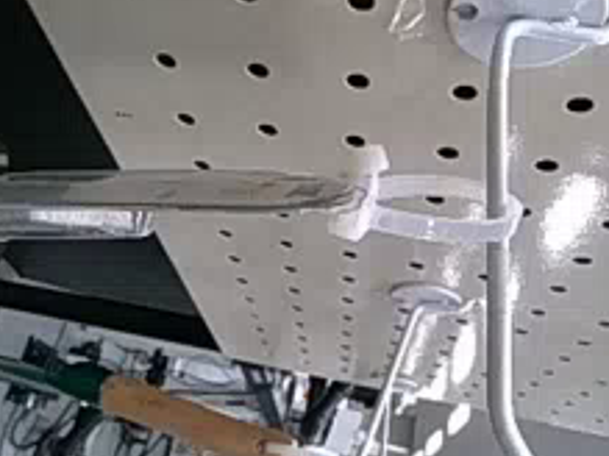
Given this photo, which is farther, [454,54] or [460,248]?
[460,248]

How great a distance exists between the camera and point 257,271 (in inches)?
12.58

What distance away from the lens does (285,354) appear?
0.451 metres

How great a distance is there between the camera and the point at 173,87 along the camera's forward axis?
19.2 centimetres

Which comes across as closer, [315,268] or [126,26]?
[126,26]

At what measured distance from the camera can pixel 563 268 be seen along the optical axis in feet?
0.808

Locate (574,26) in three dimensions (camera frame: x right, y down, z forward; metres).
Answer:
(0.060, -0.045, 0.138)

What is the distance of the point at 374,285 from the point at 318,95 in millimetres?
143

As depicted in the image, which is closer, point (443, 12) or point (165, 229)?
point (443, 12)

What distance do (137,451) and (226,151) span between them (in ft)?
10.833

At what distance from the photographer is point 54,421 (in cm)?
228.6

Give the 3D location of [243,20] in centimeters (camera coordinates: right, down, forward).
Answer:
(-1.7, -5.6, 15.9)

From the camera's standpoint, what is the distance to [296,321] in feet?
1.253

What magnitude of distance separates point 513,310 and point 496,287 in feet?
0.639

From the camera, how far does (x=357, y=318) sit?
35.1 cm

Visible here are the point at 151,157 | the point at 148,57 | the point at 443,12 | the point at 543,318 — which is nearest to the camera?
the point at 443,12

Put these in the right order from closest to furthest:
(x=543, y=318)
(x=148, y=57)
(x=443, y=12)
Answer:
(x=443, y=12) < (x=148, y=57) < (x=543, y=318)

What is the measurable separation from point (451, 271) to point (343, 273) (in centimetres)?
5.3

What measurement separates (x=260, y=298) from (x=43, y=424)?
225.7 centimetres

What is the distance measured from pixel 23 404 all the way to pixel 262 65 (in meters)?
2.334

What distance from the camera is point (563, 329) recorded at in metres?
0.301

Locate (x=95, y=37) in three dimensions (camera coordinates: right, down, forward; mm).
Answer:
(-64, -59, 177)

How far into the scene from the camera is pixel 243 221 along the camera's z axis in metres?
0.269
